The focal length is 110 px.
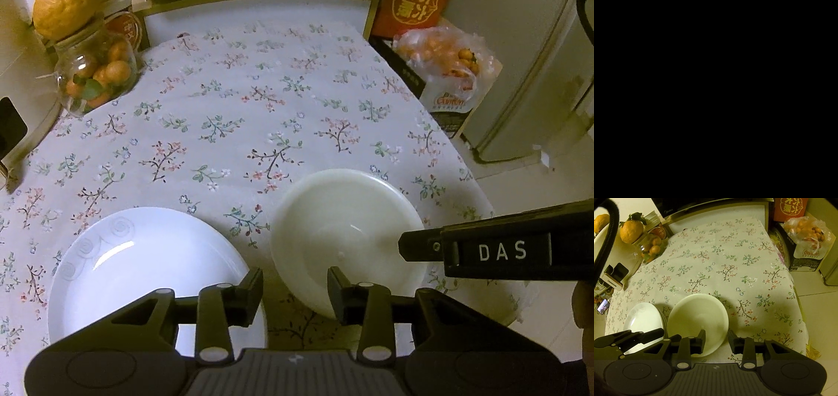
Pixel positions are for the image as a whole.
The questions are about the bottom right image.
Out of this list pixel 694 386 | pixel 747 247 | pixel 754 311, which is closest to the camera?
pixel 694 386

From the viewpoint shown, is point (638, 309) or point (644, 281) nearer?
point (638, 309)

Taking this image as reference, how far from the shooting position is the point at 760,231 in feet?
1.070

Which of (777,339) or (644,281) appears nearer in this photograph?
(777,339)

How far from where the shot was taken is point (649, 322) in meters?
0.260

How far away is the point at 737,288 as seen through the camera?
0.864ft

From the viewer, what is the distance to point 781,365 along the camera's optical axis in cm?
5.1

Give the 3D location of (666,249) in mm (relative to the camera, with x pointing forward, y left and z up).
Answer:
(404, 215, 237)

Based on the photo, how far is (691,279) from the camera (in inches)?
12.08

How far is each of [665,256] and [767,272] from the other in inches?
14.47

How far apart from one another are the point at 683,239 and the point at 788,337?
0.500m

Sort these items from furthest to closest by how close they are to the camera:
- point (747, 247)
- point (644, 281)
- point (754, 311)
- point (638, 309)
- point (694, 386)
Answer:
point (644, 281) > point (747, 247) > point (638, 309) > point (754, 311) > point (694, 386)

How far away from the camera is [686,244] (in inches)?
15.16

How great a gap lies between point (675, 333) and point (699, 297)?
7.4cm

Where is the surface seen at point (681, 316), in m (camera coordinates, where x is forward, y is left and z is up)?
(0.193, 0.062, -0.020)

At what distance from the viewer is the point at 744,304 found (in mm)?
243

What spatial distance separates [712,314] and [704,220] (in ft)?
1.546

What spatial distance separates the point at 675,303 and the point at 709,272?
0.410 feet

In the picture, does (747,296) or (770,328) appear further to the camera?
(747,296)

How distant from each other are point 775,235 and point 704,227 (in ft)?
1.599

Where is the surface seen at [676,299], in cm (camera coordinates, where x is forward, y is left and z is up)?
(29.1, 10.8, 1.6)

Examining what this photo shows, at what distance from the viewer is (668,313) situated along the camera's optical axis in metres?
0.280

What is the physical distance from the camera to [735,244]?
1.056 feet
